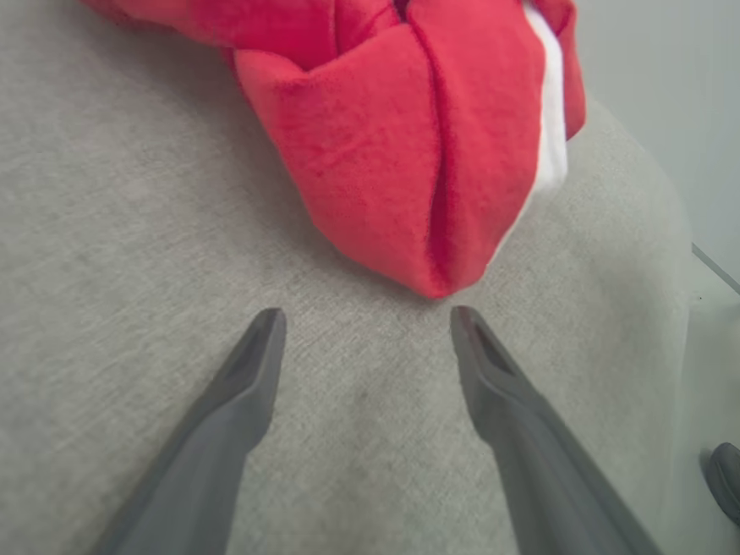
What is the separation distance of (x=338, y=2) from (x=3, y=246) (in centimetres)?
11.2

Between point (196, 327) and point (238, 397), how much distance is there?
0.047m

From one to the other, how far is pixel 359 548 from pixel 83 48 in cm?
19.0

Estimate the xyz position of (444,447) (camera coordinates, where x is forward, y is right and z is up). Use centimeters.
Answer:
(13.0, 2.4, -5.4)

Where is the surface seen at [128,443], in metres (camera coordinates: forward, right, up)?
(0.095, -0.056, -0.039)

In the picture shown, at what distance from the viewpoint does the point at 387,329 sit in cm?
14.0

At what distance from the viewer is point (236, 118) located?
164 millimetres

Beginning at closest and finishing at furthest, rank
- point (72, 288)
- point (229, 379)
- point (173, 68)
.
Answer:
point (229, 379)
point (72, 288)
point (173, 68)

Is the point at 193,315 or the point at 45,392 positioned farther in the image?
the point at 193,315

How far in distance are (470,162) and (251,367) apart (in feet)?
0.248

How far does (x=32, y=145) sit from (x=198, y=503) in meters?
0.121

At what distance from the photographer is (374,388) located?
12.7cm

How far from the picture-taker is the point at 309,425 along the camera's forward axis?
11.3 cm

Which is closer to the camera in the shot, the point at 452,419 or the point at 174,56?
the point at 452,419

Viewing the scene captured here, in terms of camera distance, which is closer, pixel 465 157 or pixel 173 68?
pixel 465 157

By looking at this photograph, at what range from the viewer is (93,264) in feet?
0.368

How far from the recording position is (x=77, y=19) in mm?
157

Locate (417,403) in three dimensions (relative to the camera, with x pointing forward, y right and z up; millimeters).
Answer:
(133, 15, -41)

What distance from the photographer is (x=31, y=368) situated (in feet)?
0.306

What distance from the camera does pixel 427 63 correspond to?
120mm

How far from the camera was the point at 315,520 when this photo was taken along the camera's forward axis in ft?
0.342

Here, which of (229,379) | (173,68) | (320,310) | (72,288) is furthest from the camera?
(173,68)

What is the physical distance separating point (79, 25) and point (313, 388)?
0.535ft
